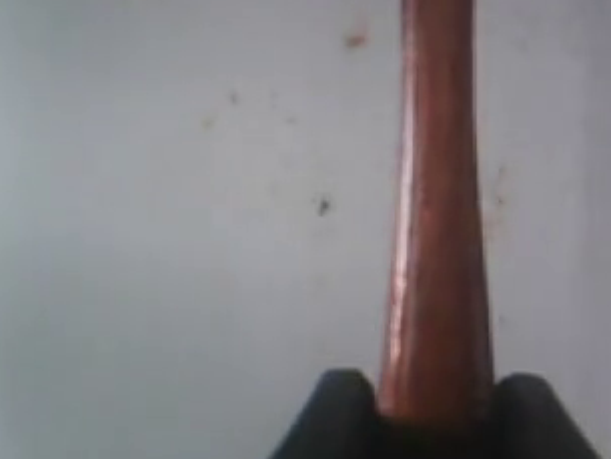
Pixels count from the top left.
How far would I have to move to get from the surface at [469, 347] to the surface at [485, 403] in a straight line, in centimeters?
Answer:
0.7 cm.
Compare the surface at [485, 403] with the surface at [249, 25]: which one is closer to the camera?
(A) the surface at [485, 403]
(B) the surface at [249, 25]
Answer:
(A) the surface at [485, 403]
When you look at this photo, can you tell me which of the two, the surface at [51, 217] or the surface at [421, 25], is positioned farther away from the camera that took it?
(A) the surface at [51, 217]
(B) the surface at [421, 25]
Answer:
(A) the surface at [51, 217]
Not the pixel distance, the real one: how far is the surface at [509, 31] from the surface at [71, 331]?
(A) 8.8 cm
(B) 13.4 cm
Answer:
(A) 8.8 cm
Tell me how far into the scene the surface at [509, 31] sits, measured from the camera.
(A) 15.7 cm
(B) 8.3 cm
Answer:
(A) 15.7 cm
